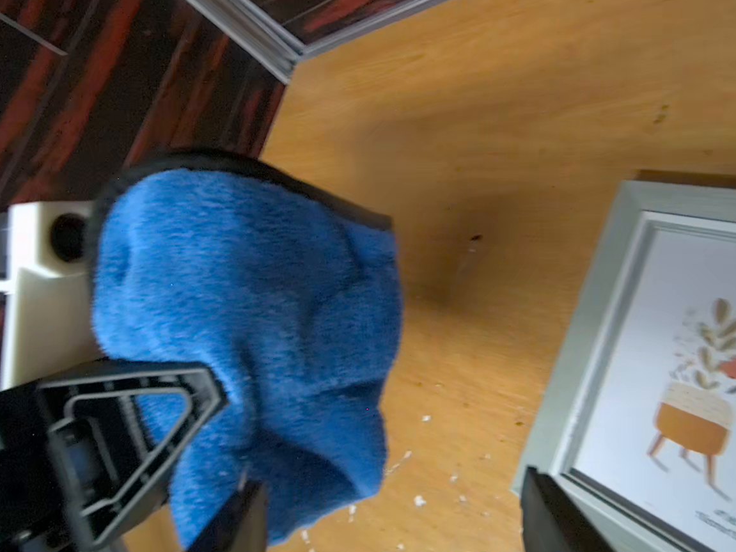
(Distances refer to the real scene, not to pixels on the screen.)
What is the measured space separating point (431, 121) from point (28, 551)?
407mm

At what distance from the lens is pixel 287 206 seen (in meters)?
0.160

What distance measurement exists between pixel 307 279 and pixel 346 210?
0.035m

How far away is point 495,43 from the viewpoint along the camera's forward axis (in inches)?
15.99

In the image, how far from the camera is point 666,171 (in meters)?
0.266

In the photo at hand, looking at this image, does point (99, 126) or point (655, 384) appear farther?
point (99, 126)

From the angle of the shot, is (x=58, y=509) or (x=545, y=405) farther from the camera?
(x=545, y=405)

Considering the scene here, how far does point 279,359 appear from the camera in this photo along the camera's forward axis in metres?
0.153

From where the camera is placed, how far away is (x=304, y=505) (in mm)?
161

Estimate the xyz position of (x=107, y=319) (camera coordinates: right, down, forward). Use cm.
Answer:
(-9.3, 1.4, 15.6)

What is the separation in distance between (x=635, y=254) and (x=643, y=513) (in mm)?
133

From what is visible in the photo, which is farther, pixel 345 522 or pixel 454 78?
pixel 454 78

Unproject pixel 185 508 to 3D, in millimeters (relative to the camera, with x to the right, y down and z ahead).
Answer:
(-59, 70, 143)

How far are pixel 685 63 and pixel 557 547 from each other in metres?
0.322

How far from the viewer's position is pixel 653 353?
239 mm

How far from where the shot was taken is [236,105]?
2.302 feet

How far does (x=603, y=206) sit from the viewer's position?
0.285 meters

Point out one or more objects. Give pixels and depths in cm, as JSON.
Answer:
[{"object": "cloth", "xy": [246, 288], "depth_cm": 15.0}]
